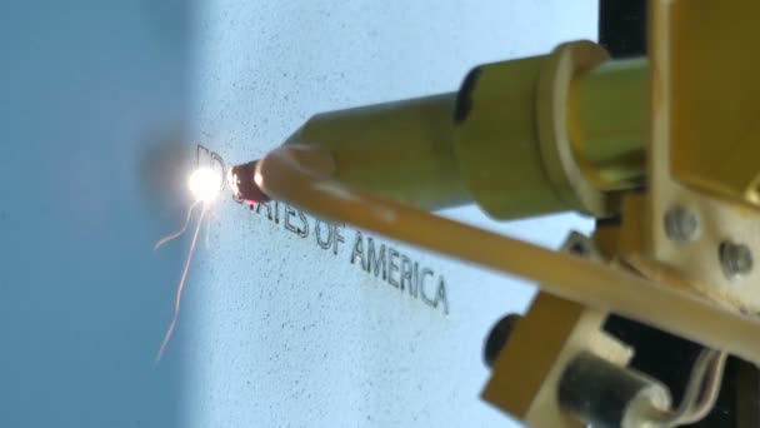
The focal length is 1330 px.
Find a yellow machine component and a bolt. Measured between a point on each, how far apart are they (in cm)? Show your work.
Yellow machine component: pixel (500, 139), depth: about 27.6 cm
Bolt: pixel (499, 338), depth: about 28.4 cm
Difference in the image plane: about 4.2 cm
Depth difference = 28.4 - 27.6 = 0.8 cm
Straight-line distance = sqrt(difference in the image plane^2 + depth difference^2) = sqrt(4.2^2 + 0.8^2) = 4.3 cm
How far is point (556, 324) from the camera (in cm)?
27.1
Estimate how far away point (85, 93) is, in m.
0.363
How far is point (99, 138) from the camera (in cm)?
36.6
